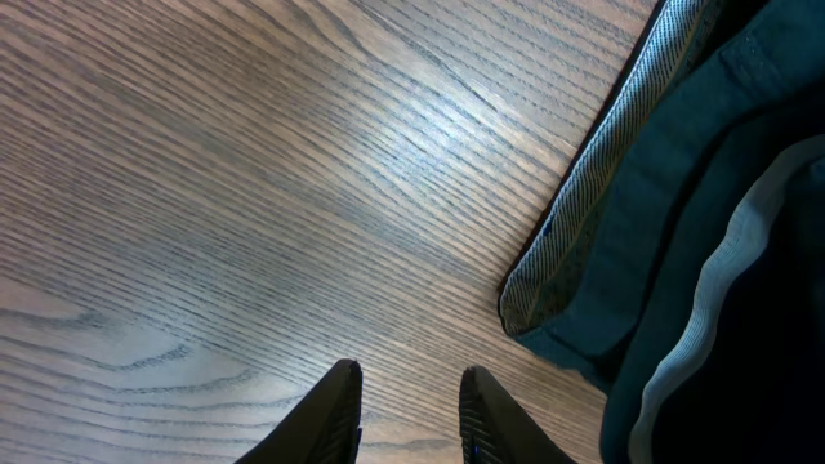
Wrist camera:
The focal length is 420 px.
Along the approach vector, what's the offset from the TCP to the dark fabric at (766, 65)?
a: 141 mm
b: 442 mm
c: 784 mm
d: 249 mm
a: 141 mm
What is the lateral distance, with direction, from the gripper tips to the dark fabric at (766, 65)?
a: 167 mm to the right
b: 167 mm to the left
a: 167 mm to the right
Homework: in the wrist camera image, how far above or below the gripper axis is the dark fabric at (766, 65)?
a: 57 mm down
b: 57 mm up
b: 57 mm up
